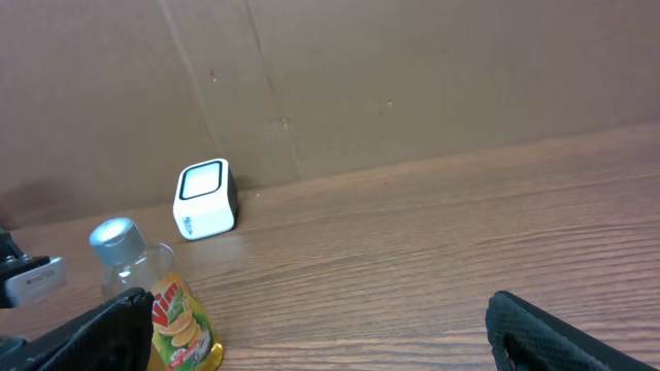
The separation between the fingertips and the bottle measures 218 millimeters.
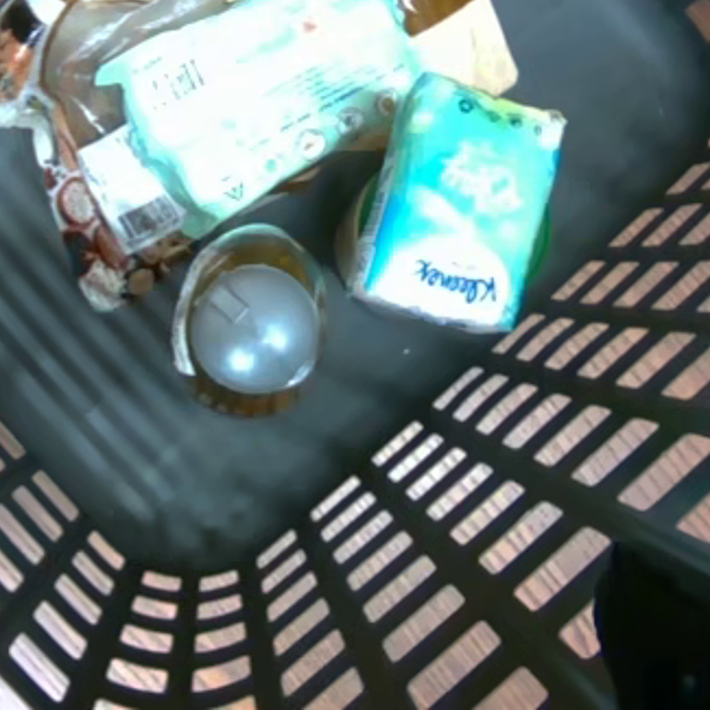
The separation between the fingertips and the green packet measures 228 millimeters.
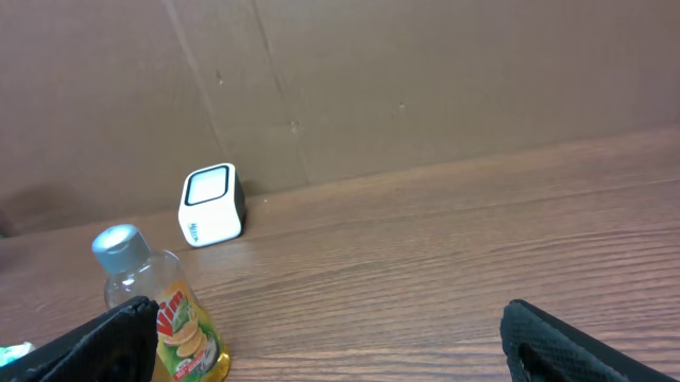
The separation between the fingertips and the bottle measures 218 millimeters.
